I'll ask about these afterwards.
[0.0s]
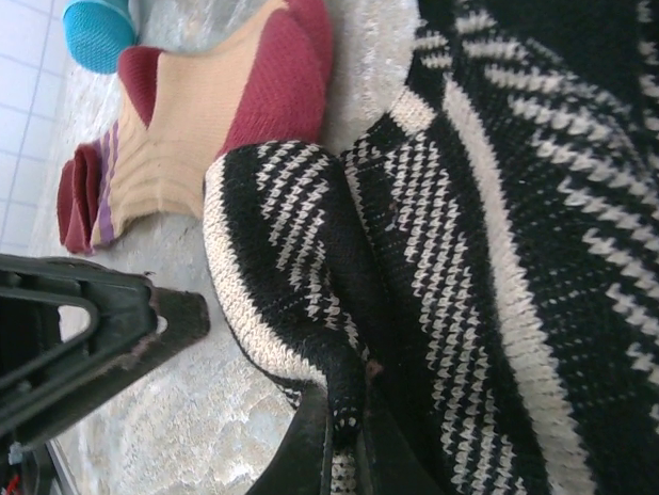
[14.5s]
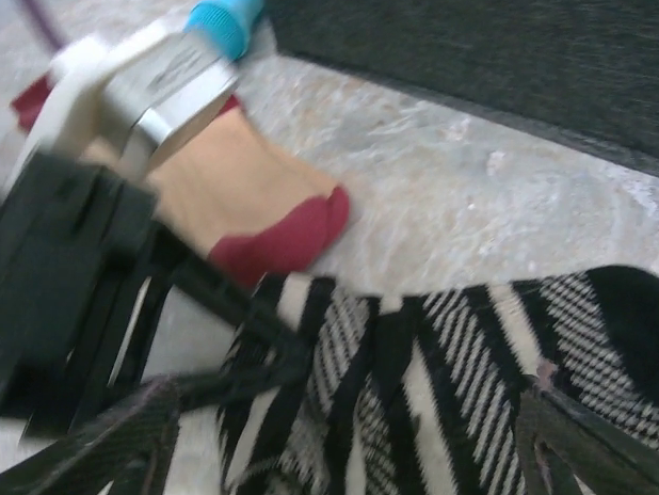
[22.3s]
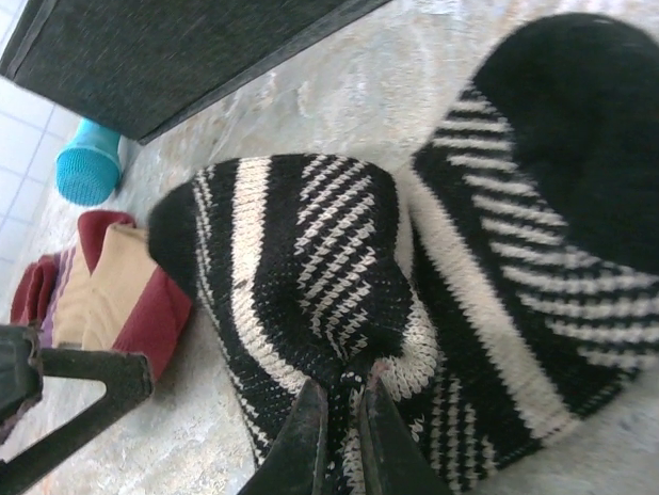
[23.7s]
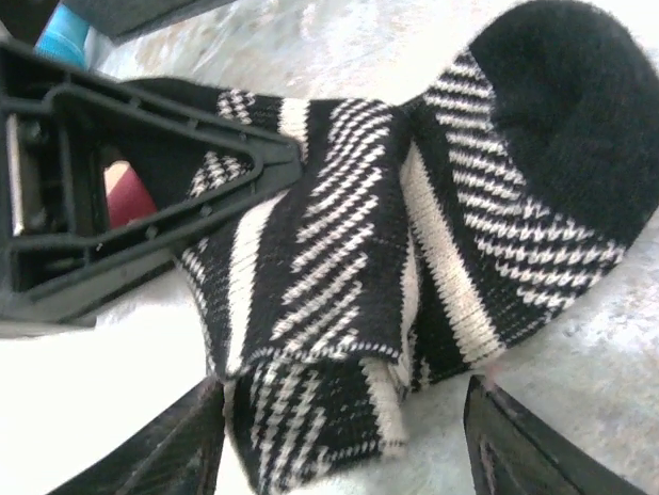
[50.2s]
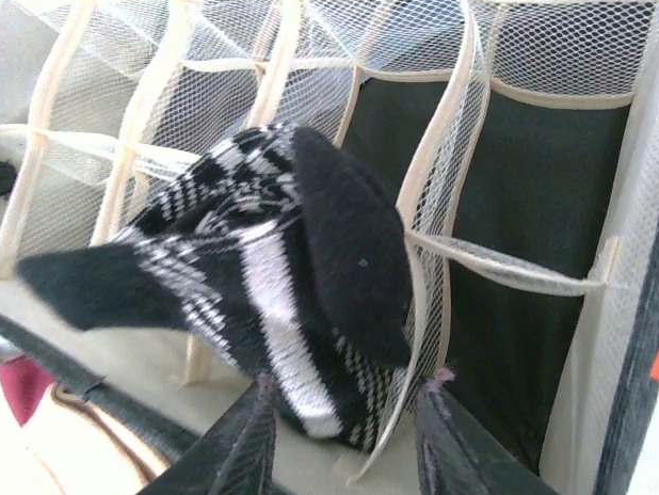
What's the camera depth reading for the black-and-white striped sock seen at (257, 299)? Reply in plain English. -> It's about 10.6 cm away.
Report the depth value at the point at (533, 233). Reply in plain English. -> Roughly 19.3 cm from the viewpoint.
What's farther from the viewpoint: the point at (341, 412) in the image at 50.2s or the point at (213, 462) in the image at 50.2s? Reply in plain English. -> The point at (341, 412) in the image at 50.2s is further.
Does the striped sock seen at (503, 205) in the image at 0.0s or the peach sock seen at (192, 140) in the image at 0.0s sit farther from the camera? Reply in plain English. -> The peach sock is more distant.
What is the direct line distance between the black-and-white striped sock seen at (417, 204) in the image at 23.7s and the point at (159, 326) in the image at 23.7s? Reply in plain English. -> It comes to 12.3 cm.
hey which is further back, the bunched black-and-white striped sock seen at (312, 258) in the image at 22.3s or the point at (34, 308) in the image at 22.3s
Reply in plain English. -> My answer is the point at (34, 308) in the image at 22.3s.
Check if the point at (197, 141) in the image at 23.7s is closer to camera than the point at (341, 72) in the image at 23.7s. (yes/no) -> Yes.
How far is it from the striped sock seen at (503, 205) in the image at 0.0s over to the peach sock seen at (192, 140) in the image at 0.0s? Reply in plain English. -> Estimated: 15.1 cm.
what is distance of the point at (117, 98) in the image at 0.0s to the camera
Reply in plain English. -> About 34.8 cm.
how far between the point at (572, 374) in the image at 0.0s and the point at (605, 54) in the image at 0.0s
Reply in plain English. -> About 5.8 cm, straight-line.
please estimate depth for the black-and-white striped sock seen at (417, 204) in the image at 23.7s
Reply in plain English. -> About 11.7 cm from the camera.
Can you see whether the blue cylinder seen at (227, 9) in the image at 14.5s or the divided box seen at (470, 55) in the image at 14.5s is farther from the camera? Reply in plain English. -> The blue cylinder sits farther back.
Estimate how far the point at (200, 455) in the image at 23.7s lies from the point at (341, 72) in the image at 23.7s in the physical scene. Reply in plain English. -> I get 15.4 cm.
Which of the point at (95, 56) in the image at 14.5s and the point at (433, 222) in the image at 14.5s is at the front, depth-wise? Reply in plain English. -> The point at (95, 56) in the image at 14.5s is nearer the lens.
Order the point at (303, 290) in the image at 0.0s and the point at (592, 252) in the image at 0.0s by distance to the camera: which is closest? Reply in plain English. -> The point at (592, 252) in the image at 0.0s.
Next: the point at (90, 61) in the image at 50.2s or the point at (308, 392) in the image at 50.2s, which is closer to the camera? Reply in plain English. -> The point at (308, 392) in the image at 50.2s sits closer.
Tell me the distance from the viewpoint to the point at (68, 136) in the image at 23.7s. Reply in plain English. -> Maybe 10.3 cm.
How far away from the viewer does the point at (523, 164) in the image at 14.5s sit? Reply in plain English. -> I'd say 23.9 cm.
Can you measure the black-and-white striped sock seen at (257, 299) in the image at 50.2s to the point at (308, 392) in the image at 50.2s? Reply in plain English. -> About 3.2 cm.
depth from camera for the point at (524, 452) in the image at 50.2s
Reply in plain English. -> 18.3 cm.
